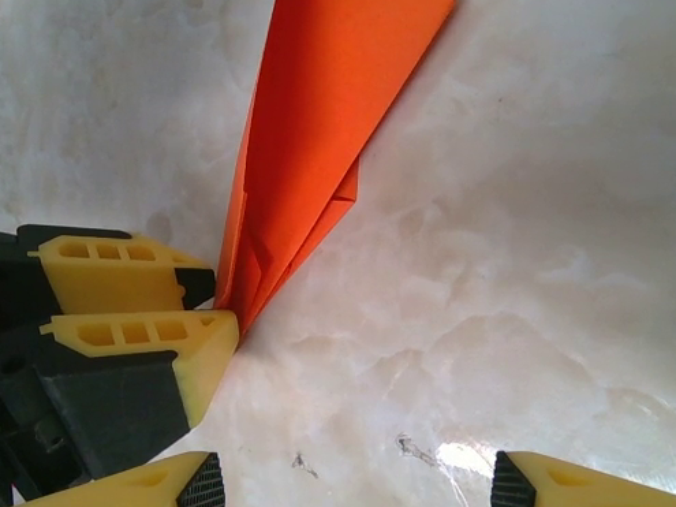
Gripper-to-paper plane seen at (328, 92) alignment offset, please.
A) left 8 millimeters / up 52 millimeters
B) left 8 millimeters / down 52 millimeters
A
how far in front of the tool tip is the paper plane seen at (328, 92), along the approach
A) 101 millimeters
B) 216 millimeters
A
